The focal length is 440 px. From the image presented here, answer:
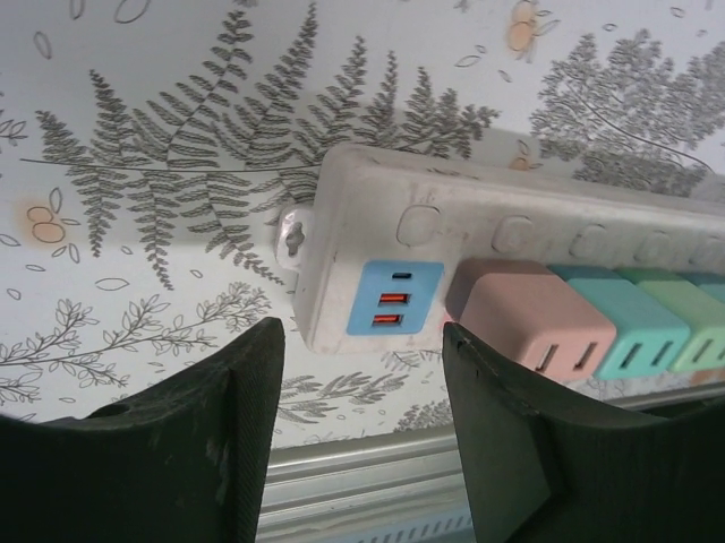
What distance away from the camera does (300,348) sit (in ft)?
0.685

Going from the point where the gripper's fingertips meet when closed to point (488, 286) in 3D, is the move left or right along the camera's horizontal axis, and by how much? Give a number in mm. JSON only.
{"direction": "right", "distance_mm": 45}

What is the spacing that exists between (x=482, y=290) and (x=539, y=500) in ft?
0.309

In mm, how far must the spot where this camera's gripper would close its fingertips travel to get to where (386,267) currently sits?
24

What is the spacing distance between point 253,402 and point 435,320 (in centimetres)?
9.3

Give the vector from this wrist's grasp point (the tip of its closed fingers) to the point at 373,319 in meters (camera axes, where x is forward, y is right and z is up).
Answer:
(0.020, 0.004, 0.001)

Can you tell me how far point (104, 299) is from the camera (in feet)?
0.541

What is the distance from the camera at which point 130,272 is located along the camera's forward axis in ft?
0.533

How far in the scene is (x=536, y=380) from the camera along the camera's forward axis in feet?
0.301

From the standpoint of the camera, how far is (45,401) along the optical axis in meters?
0.180

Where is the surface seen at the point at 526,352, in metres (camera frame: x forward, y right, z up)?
(0.140, 0.053, -0.025)

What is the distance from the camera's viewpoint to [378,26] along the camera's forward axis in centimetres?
14.5

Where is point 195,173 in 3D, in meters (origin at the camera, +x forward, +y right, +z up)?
(0.152, -0.056, 0.034)

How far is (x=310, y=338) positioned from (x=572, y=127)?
0.474ft

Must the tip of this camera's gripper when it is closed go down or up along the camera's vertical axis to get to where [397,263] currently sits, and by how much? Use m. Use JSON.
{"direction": "up", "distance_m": 0.022}

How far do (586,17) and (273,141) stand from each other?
128 millimetres

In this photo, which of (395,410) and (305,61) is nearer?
(305,61)

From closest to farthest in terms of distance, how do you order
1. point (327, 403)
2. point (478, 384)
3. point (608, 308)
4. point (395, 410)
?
point (478, 384) < point (608, 308) < point (327, 403) < point (395, 410)

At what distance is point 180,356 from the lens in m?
0.190

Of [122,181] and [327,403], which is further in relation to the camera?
[327,403]

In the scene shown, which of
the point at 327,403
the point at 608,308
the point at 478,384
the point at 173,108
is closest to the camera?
the point at 478,384

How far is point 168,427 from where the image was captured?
6.1cm

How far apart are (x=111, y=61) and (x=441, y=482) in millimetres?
319

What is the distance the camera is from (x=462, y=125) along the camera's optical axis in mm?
175

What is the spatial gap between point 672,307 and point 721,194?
0.397 feet

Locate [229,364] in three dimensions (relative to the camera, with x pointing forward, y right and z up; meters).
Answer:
(0.099, -0.029, -0.021)

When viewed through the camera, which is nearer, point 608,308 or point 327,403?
point 608,308
